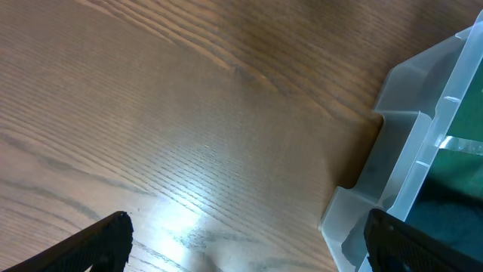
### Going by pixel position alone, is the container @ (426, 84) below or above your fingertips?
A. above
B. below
A.

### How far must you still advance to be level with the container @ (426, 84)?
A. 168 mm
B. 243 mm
A.

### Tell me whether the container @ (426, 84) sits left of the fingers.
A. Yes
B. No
B.

